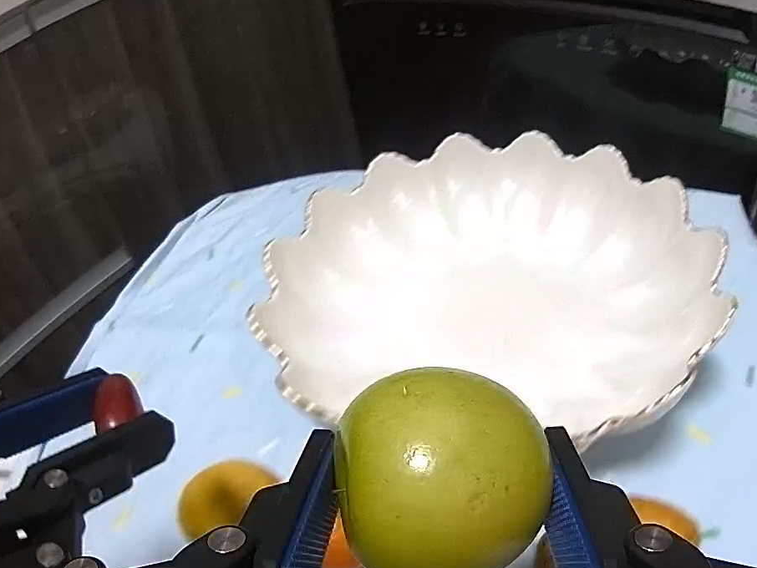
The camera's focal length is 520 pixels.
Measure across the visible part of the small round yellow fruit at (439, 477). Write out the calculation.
True span ~ 4.3 cm
Endpoints: (338, 494), (550, 459)
Apparent span = sqrt((550 - 338)**2 + (494 - 459)**2) = 215 px
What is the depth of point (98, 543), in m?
0.243
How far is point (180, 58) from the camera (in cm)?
55.0
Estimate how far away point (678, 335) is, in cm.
27.3
